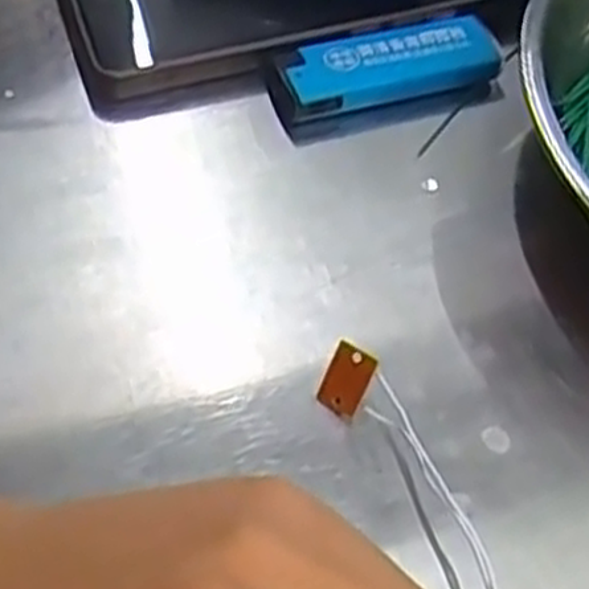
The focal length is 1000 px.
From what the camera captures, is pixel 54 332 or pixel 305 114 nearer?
pixel 54 332

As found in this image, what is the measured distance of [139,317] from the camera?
272mm

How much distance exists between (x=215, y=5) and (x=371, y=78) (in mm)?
76

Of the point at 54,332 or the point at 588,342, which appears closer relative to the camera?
the point at 54,332

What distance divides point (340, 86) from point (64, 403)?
0.130 m

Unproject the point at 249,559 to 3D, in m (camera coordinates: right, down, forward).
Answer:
(-0.008, 0.043, 0.167)

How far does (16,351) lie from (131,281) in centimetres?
3.6

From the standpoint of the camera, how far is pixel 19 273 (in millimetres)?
282

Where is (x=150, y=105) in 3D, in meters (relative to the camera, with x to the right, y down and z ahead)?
(-0.047, -0.061, 0.319)

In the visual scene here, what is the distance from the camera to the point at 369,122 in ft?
1.067

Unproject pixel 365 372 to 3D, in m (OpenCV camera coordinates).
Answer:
(0.018, 0.020, 0.258)

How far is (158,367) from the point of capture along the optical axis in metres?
0.269

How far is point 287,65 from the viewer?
312 mm

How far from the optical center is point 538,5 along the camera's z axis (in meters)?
0.306

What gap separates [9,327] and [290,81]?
0.378 ft

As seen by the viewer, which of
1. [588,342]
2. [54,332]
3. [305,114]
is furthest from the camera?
[588,342]

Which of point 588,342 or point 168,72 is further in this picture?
point 588,342

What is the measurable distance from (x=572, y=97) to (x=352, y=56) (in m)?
0.071

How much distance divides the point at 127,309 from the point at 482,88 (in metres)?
0.141

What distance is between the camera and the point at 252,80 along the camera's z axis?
0.325 m

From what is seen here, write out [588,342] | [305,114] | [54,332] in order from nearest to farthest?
[54,332]
[305,114]
[588,342]

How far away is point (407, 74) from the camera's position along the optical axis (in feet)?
1.024

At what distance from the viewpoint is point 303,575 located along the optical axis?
17.1 cm
